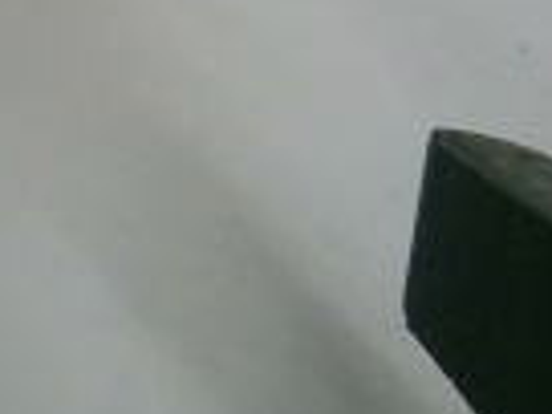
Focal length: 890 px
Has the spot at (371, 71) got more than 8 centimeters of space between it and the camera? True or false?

true

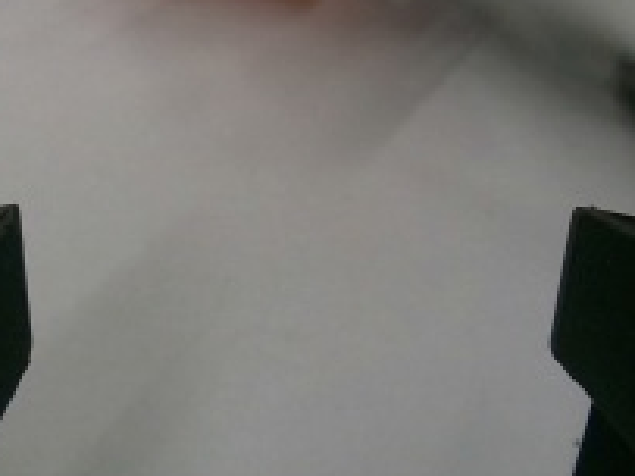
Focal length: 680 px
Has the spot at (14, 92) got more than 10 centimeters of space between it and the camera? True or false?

true

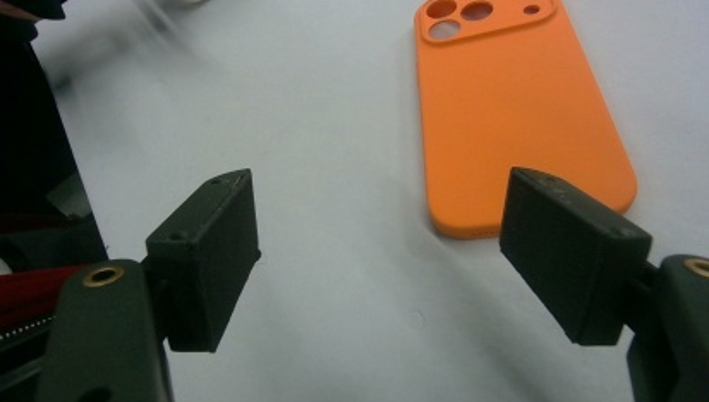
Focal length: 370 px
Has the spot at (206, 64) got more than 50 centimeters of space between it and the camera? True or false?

false

